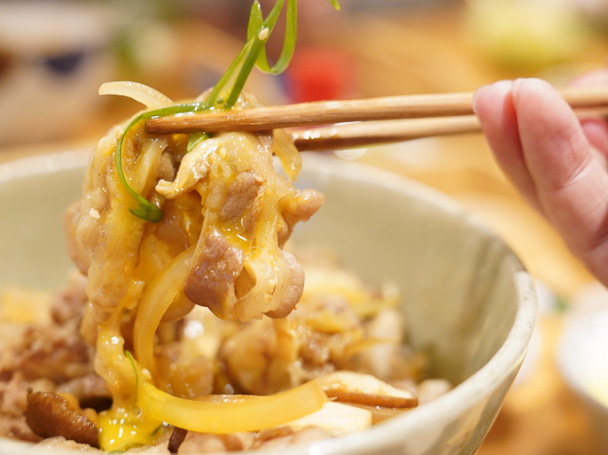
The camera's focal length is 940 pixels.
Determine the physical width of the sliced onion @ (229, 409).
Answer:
The sliced onion @ (229, 409) has a width of 0.7 cm.
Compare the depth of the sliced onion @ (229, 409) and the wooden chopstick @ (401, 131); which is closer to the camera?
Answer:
Comparing the sliced onion @ (229, 409) and the wooden chopstick @ (401, 131), the smaller distance from the camera belongs to the sliced onion.
